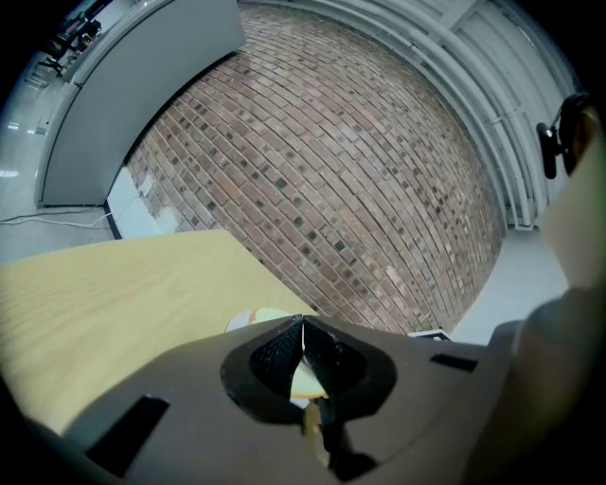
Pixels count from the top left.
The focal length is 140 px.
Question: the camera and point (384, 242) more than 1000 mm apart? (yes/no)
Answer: no

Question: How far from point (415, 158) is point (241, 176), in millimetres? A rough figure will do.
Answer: 932 mm

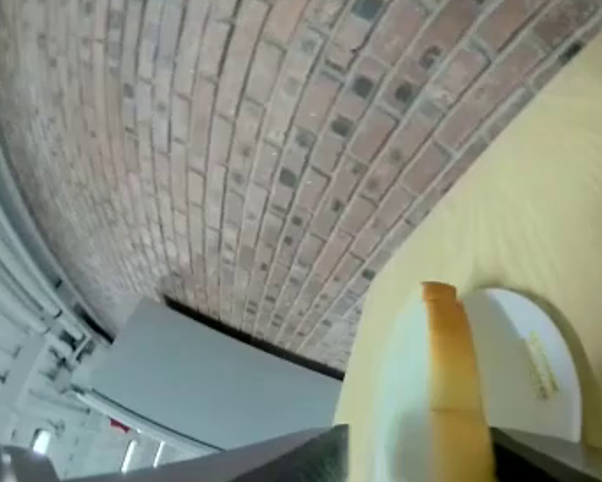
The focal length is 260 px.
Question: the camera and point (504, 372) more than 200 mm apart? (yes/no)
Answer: no

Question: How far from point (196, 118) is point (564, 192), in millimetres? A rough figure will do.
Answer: 724 mm

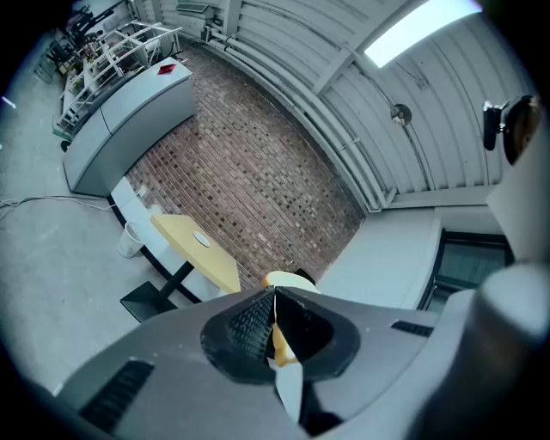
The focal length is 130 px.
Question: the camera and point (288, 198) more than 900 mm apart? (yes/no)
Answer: yes

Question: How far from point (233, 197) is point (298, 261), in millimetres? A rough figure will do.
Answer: 1127 mm

